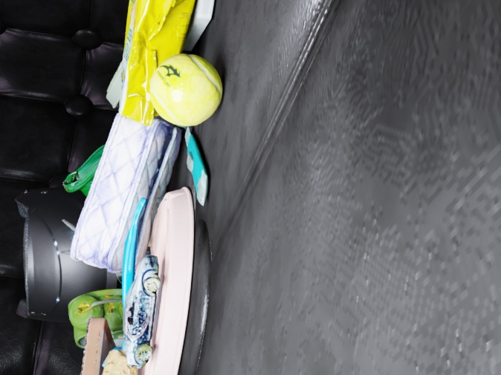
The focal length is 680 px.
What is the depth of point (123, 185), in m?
0.791
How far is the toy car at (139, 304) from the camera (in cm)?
64.8
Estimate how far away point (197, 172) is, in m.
0.685
